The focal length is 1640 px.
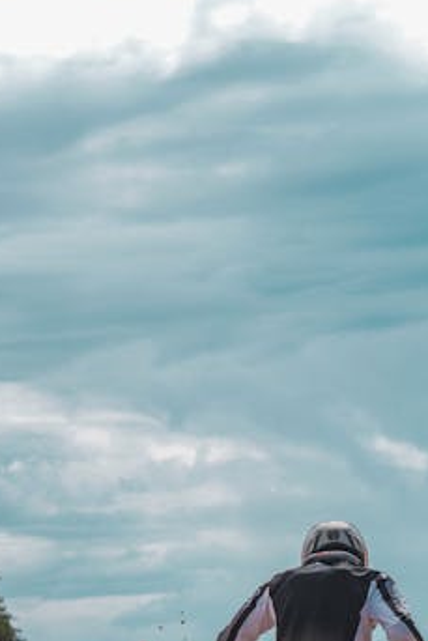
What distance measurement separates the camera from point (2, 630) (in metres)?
36.8

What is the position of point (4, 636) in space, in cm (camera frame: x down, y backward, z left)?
(708, -3672, 468)

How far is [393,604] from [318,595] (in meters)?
0.42

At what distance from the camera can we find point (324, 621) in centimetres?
895

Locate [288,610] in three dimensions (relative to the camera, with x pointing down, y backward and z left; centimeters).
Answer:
(162, -910, -42)

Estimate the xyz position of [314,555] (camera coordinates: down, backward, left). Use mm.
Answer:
(1355, -9365, -578)

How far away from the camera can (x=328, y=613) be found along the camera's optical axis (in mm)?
8963

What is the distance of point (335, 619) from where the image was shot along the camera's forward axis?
29.3 ft

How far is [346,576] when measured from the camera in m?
9.05

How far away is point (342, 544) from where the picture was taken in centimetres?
938

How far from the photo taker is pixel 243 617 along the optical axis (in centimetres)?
945

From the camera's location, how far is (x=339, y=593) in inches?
354

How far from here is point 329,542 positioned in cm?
940
